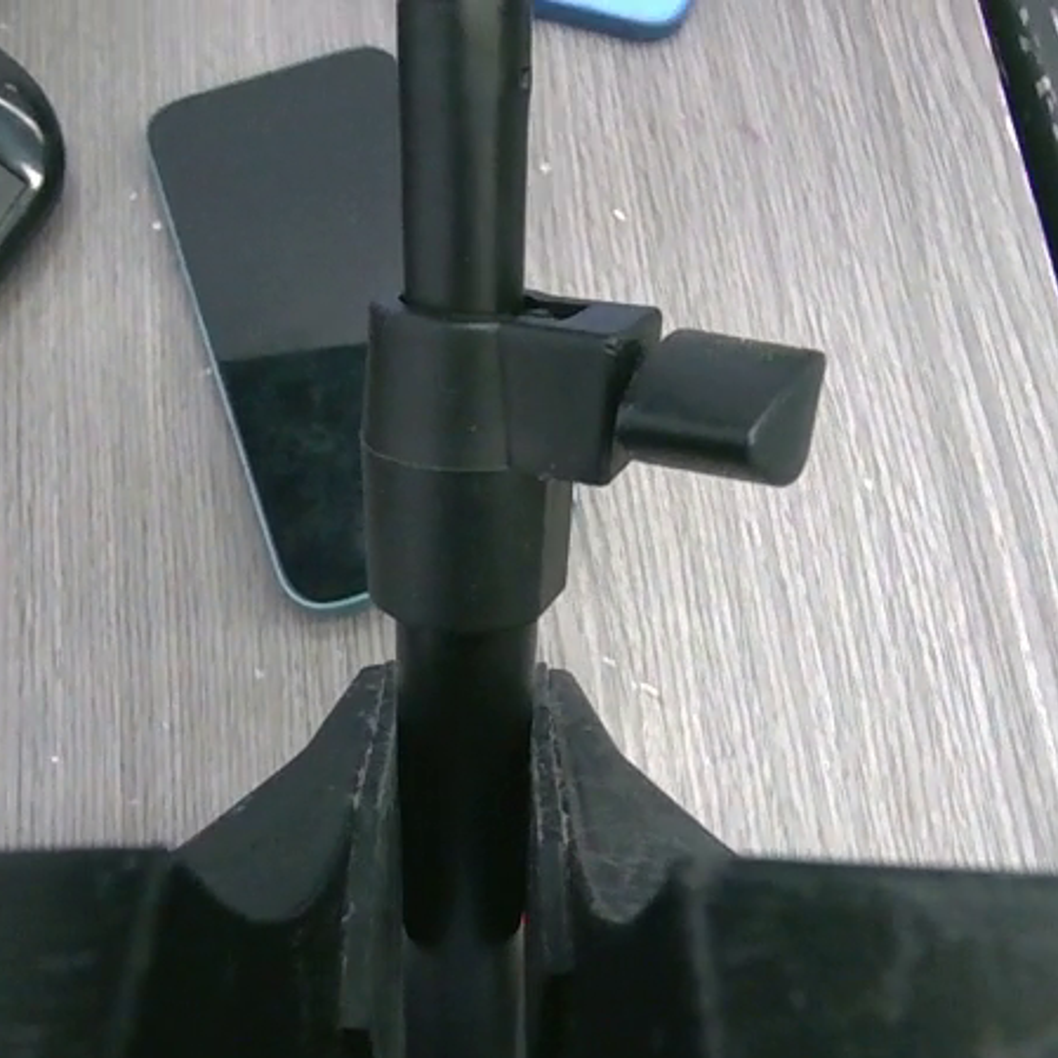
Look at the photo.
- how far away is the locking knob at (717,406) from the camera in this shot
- 3.4 inches.
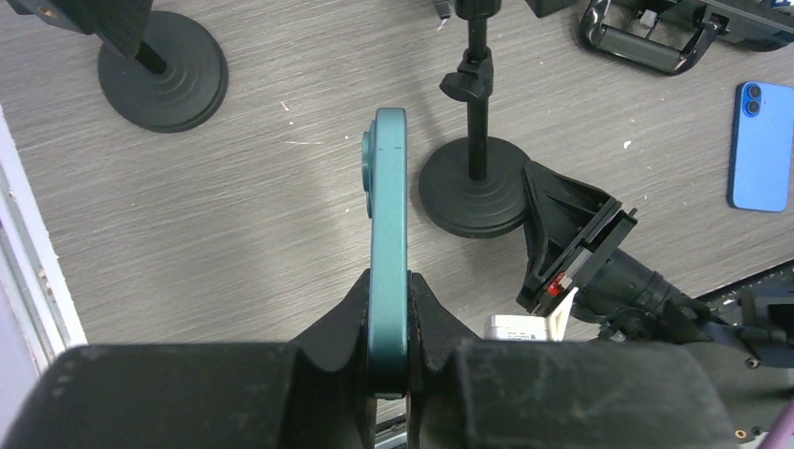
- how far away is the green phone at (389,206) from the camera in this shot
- 3.5 inches.
